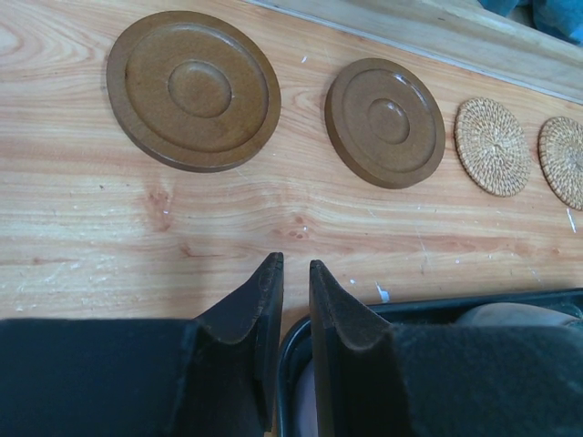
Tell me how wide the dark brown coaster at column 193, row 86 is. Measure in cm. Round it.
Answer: Probably around 11 cm.
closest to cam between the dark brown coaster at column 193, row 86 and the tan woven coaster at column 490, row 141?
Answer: The dark brown coaster is closest.
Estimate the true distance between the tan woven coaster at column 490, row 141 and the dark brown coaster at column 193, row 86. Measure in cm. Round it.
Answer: About 27 cm apart.
